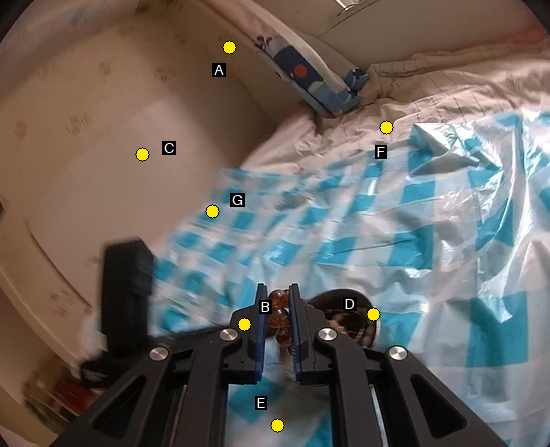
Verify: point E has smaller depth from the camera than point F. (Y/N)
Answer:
Y.
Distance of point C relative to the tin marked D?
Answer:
Approximately 0.987 m.
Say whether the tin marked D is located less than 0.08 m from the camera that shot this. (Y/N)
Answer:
N.
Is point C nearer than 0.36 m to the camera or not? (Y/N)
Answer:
N.
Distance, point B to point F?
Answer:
Approximately 0.670 m.
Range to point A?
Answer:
Approximately 1.010 m.
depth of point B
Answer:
Approximately 0.083 m.
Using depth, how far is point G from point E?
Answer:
Approximately 0.575 m.
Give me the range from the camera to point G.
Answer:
Approximately 0.645 m.
